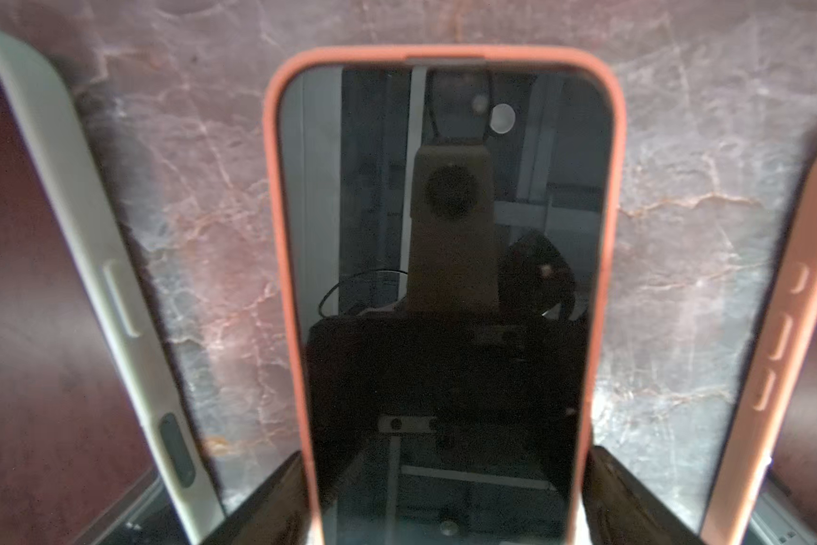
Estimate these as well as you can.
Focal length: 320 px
**Gripper-to-phone seen at (431, 231) alignment offset, please. No need to be exact.**
Needs 0.00 m left and 0.06 m up to point at the phone seen at (431, 231).

